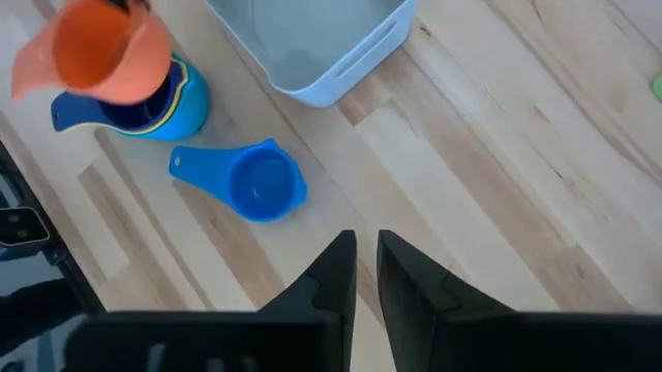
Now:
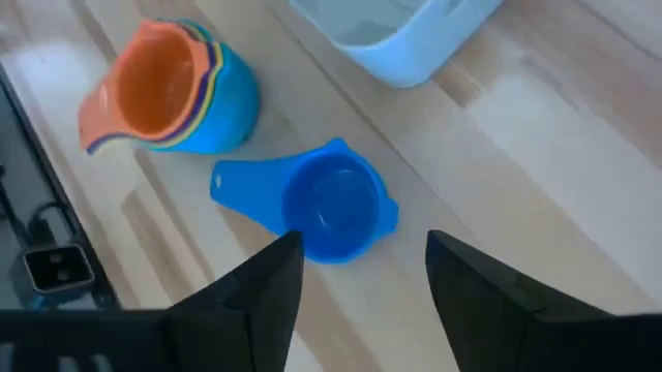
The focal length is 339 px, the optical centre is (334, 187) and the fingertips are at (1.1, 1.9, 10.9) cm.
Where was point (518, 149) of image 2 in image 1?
[385, 156]
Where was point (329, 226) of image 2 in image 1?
[259, 197]
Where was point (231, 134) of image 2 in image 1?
[188, 127]
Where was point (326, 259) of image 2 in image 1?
[256, 218]
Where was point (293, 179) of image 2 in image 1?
[237, 164]
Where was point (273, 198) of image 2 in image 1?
[221, 177]
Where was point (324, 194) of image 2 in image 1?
[257, 175]
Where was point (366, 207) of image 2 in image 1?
[286, 185]
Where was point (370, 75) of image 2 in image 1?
[296, 95]
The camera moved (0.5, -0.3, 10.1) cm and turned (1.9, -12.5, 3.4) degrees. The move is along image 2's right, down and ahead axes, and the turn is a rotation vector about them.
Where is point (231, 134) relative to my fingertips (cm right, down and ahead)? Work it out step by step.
Same point in image 1: (188, 127)
Lens distortion: small
Without the rotation = (188, 127) rotated by (-1.9, 12.5, -3.4) degrees = (267, 148)
Parallax in x = 267 - 231 = 36 px
Pixels from centre = 267 - 334 = -67 px
Depth = (focal length * move right - pixels from centre * move ahead) / parallax = (339 * 0.5 - (-67) * 10.1) / 36 = (169.5 - (-676.7)) / 36 = 846.2 / 36 = 23.5 cm
Right of the camera = (x - centre x) * depth / focal length = (231 - 334) * 23.5 / 339 = -7.1 cm
Down from the camera = (y - centre y) * depth / focal length = (134 - 187) * 23.5 / 339 = -3.7 cm
From the fingertips = (right, down, depth) - fingertips = (-7.1, -3.7, 23.5) - (1.1, 1.9, 10.9) = (-8.2, -5.6, 12.6) cm
If I closed now, would that point be between the fingertips? no
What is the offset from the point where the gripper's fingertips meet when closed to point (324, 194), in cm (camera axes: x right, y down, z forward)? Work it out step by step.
Same point in image 1: (257, 175)
Lens distortion: small
Without the rotation = (257, 175) rotated by (-1.9, 12.5, -3.4) degrees = (332, 189)
Parallax in x = 332 - 324 = 8 px, too small to triangulate
Estimated depth ≈ 18.3 cm
Right of the camera = (x - centre x) * depth / focal length = (324 - 334) * 18.3 / 339 = -0.5 cm
Down from the camera = (y - centre y) * depth / focal length = (194 - 187) * 18.3 / 339 = 0.4 cm
From the fingertips = (right, down, depth) - fingertips = (-0.5, 0.4, 18.3) - (1.1, 1.9, 10.9) = (-1.6, -1.5, 7.4) cm
If I closed now, would that point be between the fingertips? no
